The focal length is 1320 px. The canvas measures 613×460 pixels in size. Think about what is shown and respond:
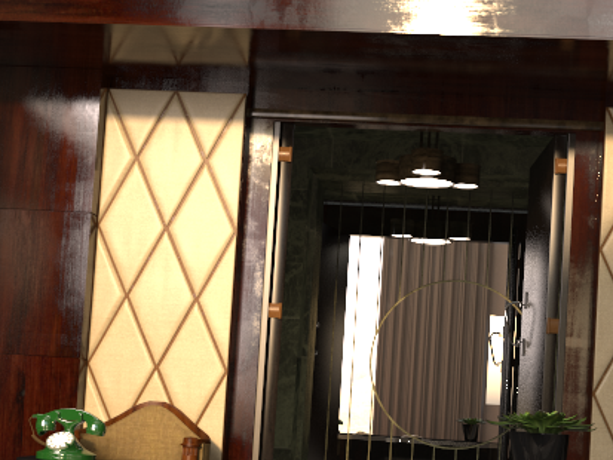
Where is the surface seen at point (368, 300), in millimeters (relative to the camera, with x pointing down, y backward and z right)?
(396, -7352, 349)

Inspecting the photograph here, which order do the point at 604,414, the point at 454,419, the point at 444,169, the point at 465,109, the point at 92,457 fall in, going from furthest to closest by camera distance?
1. the point at 454,419
2. the point at 444,169
3. the point at 465,109
4. the point at 604,414
5. the point at 92,457

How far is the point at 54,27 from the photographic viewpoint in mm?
5019

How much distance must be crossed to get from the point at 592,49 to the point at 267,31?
1.19m

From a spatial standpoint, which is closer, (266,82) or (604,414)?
(604,414)

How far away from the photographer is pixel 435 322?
7295mm

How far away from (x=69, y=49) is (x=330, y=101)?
44.5 inches

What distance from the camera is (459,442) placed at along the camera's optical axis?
7.18m

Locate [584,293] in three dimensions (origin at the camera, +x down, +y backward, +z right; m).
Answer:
(0.26, -5.47, 1.16)

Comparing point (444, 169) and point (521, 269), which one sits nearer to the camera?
point (444, 169)

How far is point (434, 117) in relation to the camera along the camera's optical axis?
5.62 meters

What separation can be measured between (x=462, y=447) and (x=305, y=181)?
66.7 inches

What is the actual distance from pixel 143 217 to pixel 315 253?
1.88 meters

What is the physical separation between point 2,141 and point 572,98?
241 cm

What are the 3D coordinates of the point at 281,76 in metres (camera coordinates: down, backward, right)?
(-0.64, -5.52, -0.10)

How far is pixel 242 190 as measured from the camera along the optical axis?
562cm

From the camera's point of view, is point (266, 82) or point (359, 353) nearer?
point (266, 82)

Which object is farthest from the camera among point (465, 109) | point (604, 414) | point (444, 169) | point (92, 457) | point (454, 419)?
point (454, 419)

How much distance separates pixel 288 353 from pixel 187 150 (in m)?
1.80

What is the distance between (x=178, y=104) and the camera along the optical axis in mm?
5629

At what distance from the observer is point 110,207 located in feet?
18.4

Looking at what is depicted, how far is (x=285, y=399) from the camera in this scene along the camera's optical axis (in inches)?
276

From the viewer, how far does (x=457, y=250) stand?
734 cm
